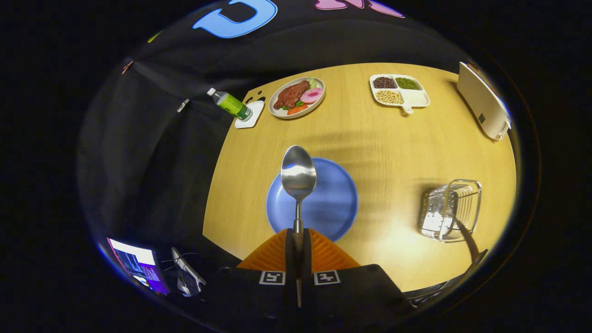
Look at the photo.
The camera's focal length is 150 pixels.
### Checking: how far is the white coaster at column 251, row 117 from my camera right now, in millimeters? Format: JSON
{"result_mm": 579}

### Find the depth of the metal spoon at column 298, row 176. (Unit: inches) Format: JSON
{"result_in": 6.2}

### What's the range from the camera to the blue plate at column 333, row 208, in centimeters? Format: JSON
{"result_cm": 28.7}

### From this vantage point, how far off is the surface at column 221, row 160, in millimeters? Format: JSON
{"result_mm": 592}

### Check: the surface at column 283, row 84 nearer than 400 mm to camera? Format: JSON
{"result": false}

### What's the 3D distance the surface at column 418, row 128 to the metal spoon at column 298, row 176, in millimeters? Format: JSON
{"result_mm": 311}

